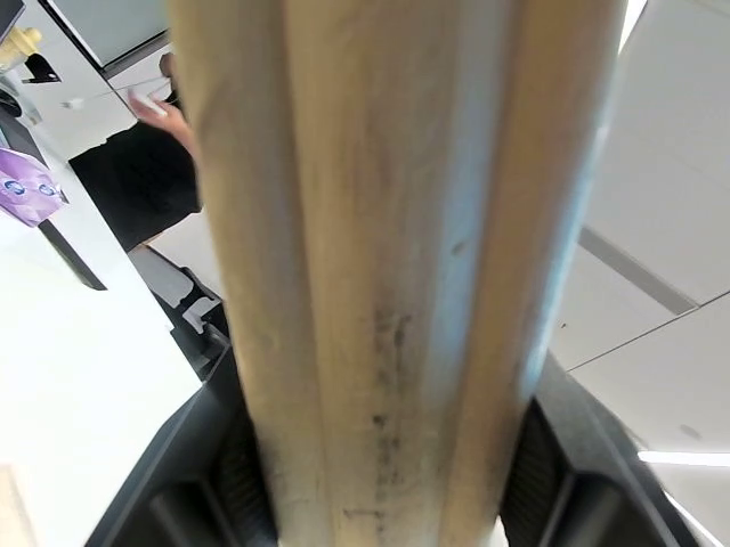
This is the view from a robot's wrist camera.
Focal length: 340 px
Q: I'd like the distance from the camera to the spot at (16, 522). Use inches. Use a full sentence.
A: The range from the camera to the spot at (16, 522) is 9.1 in.
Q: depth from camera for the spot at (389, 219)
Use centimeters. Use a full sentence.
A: The z-distance from the camera to the spot at (389, 219) is 4.6 cm.
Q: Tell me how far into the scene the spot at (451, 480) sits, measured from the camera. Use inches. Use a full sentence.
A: The range from the camera to the spot at (451, 480) is 2.5 in.
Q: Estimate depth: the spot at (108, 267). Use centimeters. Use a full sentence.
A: Looking through the camera, the spot at (108, 267) is about 72.0 cm away.
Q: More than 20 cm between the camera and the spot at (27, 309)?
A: yes
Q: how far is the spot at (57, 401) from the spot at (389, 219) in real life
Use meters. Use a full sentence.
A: The direct distance between the spot at (389, 219) and the spot at (57, 401) works out to 0.469 m.
